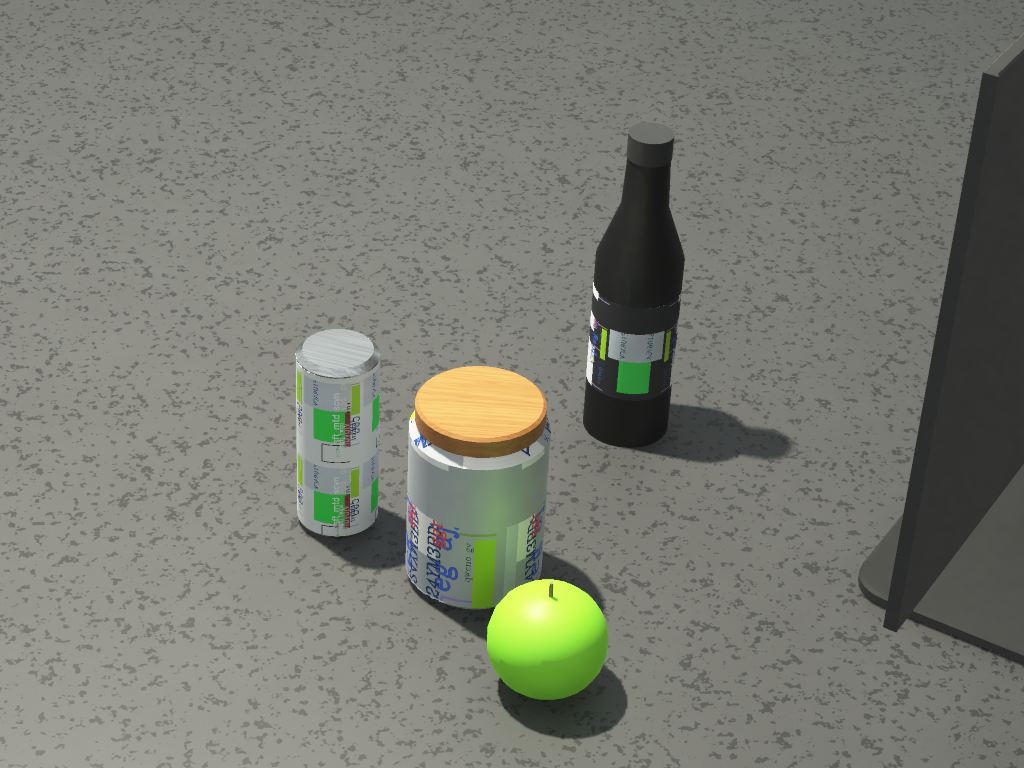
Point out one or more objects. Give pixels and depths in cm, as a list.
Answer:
- can [337, 432]: 143.4 cm

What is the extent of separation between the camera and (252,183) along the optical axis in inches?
73.48

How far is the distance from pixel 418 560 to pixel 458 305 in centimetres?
34.6

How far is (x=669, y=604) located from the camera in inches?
56.96

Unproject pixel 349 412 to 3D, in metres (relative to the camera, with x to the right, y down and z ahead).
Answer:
(-0.102, 0.018, 1.427)

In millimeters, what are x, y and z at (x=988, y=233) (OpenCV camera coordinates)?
(236, -74, 1127)

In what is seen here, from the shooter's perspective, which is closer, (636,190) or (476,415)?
(476,415)

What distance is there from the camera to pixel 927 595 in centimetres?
145.0

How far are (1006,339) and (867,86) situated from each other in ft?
2.848

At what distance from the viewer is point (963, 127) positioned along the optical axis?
200.6cm

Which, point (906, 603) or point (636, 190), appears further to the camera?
point (636, 190)

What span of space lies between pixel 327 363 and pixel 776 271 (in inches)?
19.67

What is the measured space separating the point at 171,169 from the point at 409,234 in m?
0.219

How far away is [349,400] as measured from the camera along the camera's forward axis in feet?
4.664

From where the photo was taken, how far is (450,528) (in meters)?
1.394

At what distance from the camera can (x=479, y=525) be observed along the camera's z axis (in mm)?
1389

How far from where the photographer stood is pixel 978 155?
1075 millimetres

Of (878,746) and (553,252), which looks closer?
(878,746)
